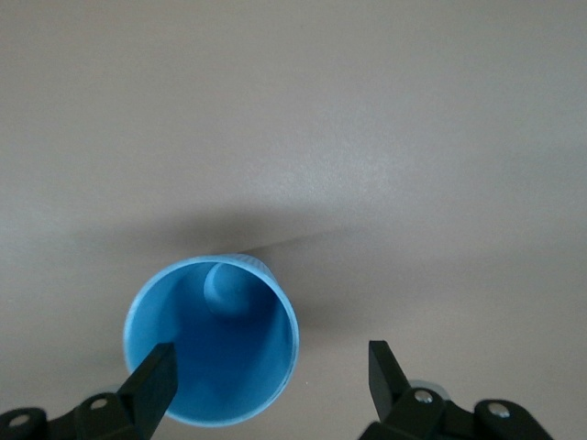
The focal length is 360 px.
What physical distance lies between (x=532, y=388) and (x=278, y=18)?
353mm

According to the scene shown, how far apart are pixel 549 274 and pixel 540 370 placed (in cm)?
7.9

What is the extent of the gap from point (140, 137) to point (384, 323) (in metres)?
0.234

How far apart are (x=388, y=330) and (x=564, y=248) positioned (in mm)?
155

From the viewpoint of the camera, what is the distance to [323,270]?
10.79 inches

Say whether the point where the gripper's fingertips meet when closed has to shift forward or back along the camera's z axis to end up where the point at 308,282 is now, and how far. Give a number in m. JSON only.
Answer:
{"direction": "forward", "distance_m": 0.111}

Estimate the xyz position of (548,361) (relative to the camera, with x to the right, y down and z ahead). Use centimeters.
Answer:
(20.4, 11.4, 28.5)

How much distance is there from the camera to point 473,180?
0.899ft

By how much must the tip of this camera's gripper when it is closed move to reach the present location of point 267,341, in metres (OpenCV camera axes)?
(-0.008, 0.019, 0.068)

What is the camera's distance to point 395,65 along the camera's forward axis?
26.7 cm

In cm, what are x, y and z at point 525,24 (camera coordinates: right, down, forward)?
(17.5, -15.1, 26.9)

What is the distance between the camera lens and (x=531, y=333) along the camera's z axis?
283 mm

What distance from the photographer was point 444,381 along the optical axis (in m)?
0.283

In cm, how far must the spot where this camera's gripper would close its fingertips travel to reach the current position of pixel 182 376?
6.2

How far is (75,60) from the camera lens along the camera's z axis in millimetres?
258

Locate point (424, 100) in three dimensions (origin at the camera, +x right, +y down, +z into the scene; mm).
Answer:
(98, -92, 269)

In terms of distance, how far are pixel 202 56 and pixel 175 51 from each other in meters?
0.020

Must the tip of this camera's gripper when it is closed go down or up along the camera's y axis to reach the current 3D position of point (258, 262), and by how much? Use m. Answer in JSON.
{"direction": "up", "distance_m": 0.031}

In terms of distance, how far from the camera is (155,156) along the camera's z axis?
0.866 ft

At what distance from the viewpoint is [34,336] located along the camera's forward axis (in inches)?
10.56

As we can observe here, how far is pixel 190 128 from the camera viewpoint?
26.4cm

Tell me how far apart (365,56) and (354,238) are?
138 mm
